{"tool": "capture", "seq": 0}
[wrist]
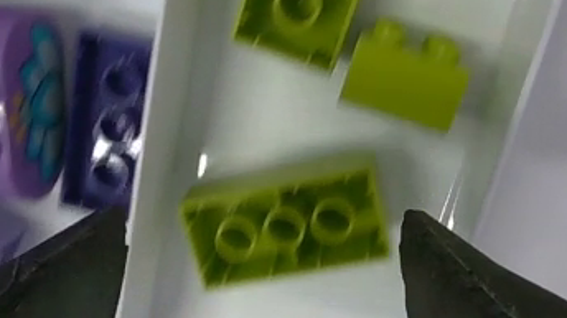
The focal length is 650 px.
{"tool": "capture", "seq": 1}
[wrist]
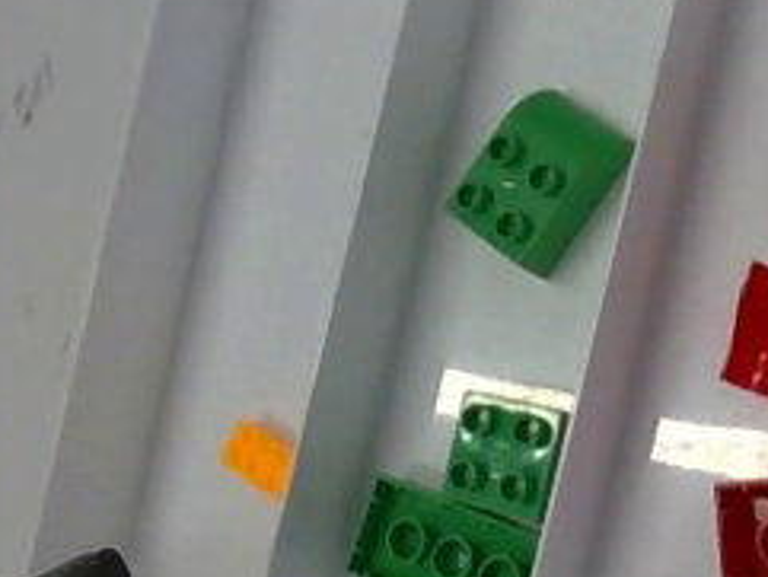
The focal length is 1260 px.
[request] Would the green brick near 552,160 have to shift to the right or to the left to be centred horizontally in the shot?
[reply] left
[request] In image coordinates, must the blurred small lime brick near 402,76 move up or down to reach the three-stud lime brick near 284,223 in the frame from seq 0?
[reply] down
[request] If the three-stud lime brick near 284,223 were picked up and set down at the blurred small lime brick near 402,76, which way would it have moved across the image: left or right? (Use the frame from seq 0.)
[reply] right
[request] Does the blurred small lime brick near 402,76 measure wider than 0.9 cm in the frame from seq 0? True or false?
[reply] true
